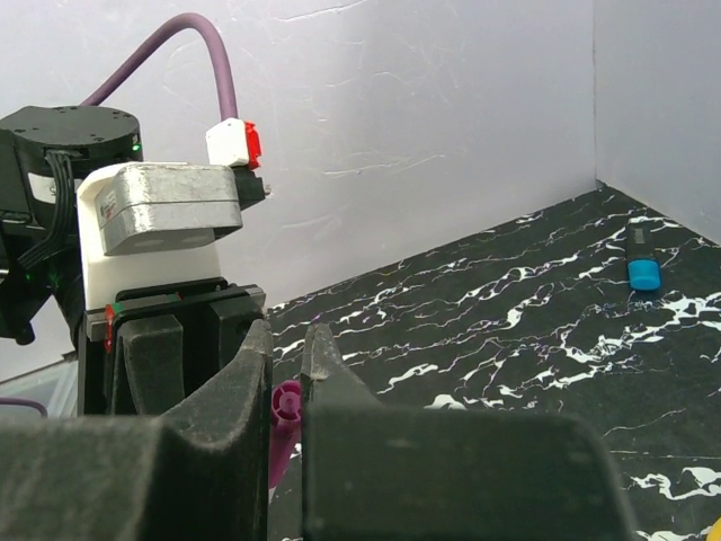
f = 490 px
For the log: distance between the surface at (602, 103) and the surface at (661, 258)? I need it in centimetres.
23.7cm
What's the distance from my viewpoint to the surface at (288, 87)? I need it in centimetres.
57.8cm
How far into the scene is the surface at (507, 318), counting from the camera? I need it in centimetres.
54.2cm
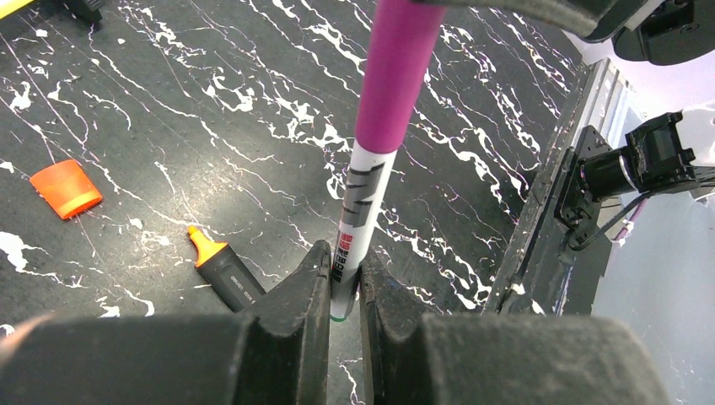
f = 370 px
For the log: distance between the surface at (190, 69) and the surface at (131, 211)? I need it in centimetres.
12.9cm
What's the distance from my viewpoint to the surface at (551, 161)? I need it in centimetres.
51.1cm
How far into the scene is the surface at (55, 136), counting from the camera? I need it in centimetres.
24.8cm
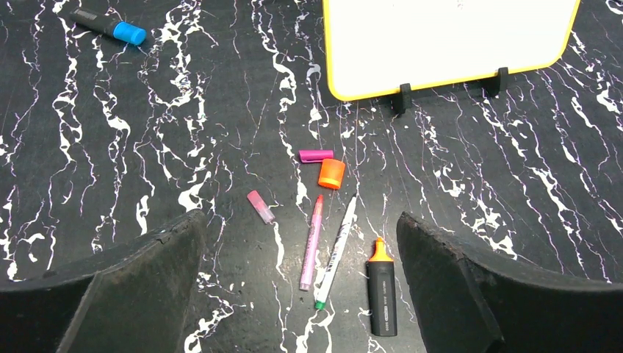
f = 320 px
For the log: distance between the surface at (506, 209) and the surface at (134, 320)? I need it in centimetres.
42.1cm
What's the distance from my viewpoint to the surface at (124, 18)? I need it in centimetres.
45.0cm
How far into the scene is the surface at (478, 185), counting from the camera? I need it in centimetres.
39.7cm
